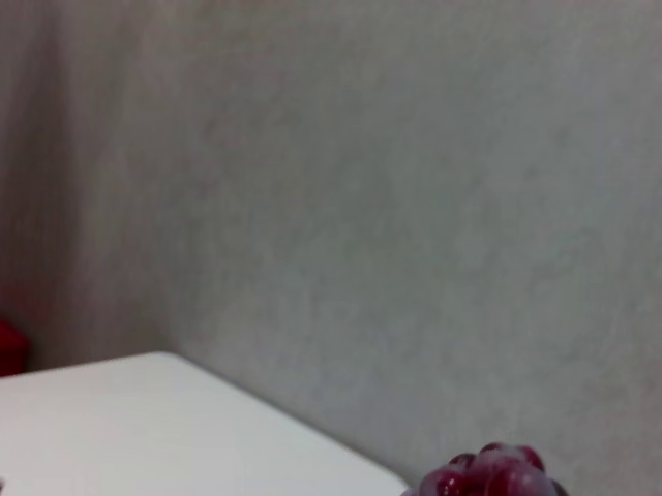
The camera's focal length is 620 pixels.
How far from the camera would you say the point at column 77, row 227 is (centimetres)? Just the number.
106.7
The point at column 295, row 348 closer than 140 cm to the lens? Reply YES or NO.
YES
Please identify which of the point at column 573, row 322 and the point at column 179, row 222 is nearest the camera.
point at column 573, row 322
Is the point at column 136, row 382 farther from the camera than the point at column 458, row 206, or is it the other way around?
point at column 136, row 382
